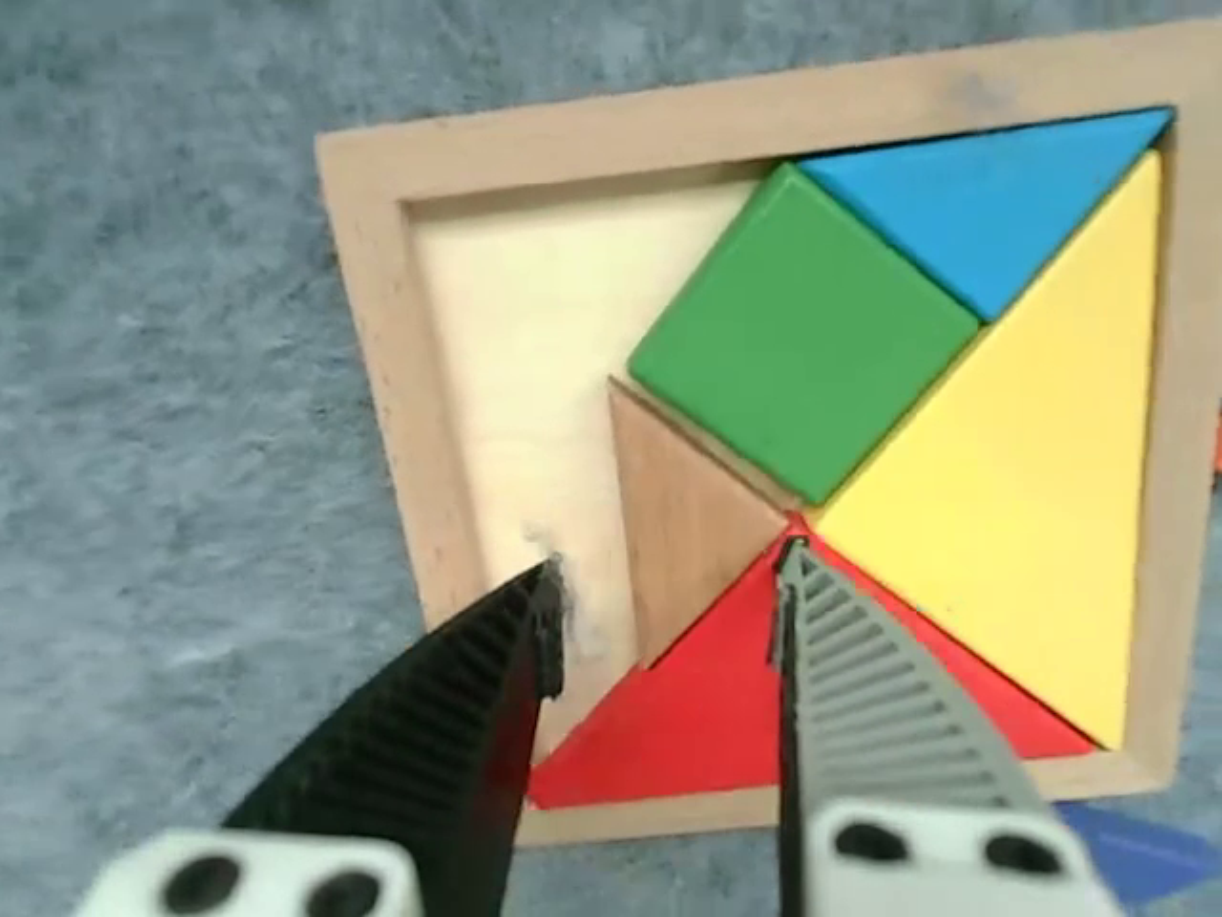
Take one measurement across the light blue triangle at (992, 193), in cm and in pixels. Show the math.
Physical span ≈ 2.2 cm
Opposite edges: (984, 134), (1008, 304)
Apparent span = √((1008 - 984)² + (304 - 134)²) = 172 px
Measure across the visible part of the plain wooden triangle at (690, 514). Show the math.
Physical span ≈ 2.2 cm
Opposite edges: (625, 522), (773, 505)
Apparent span = √((773 - 625)² + (522 - 505)²) = 149 px
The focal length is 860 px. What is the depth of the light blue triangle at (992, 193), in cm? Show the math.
Distance = focal length · physical span / apparent span = 860 · 2.2 / 172 = 11.0 cm
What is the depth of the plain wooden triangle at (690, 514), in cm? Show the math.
Distance = focal length · physical span / apparent span = 860 · 2.2 / 149 = 12.7 cm
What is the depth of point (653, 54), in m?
0.116
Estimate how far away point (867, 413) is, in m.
0.123
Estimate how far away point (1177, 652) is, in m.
0.138
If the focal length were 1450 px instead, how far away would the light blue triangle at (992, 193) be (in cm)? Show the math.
Distance = focal length · physical span / apparent span = 1450 · 2.2 / 172 = 18.5 cm
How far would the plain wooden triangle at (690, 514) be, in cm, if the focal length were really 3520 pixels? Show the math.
Distance = focal length · physical span / apparent span = 3520 · 2.2 / 149 = 52.0 cm
